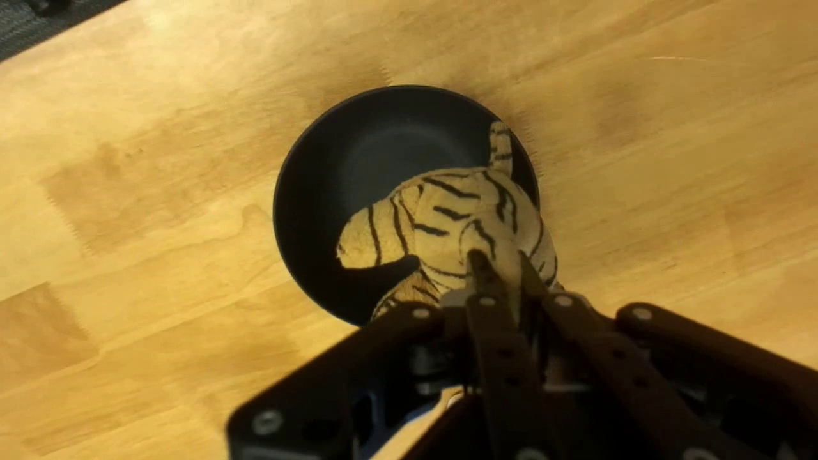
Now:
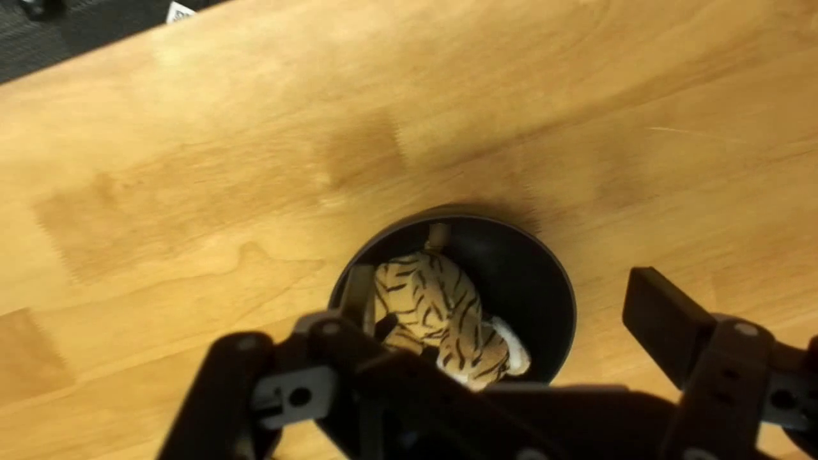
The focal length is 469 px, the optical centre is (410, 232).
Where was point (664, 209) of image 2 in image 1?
[670, 144]
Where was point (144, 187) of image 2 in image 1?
[145, 155]
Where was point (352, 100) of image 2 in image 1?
[341, 51]
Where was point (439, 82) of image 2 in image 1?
[428, 25]
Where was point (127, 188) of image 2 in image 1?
[129, 157]
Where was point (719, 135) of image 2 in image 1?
[723, 60]
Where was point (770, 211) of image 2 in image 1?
[783, 138]
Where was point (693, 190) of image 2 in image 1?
[699, 121]
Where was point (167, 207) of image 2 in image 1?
[170, 174]
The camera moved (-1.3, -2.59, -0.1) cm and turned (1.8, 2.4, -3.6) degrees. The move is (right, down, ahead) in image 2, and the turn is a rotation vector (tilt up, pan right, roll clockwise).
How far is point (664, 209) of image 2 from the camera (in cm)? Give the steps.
In image 1: (670, 144)
Lens distortion: small
With the camera's turn undone = (670, 144) rotated by (-1.8, -2.4, 3.6) degrees = (648, 176)
Parallax in y = 176 − 209 = -33 px
Pixels from centre = 176 − 232 = -56 px
Depth = (focal length × move down − pixels from centre × move ahead) ÷ parallax = (469 × (-2.59) − (-56) × (-0.1)) ÷ (-33) = (-1214.71 − 5.6) ÷ (-33) = -1220.31 ÷ (-33) = 37.0 cm
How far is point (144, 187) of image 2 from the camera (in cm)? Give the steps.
In image 1: (145, 155)
Lens distortion: small
With the camera's turn undone = (145, 155) rotated by (-1.8, -2.4, 3.6) degrees = (125, 151)
Parallax in y = 151 − 187 = -36 px
Pixels from centre = 151 − 232 = -81 px
Depth = (focal length × move down − pixels from centre × move ahead) ÷ parallax = (469 × (-2.59) − (-81) × (-0.1)) ÷ (-36) = (-1214.71 − 8.1) ÷ (-36) = -1222.81 ÷ (-36) = 34.0 cm
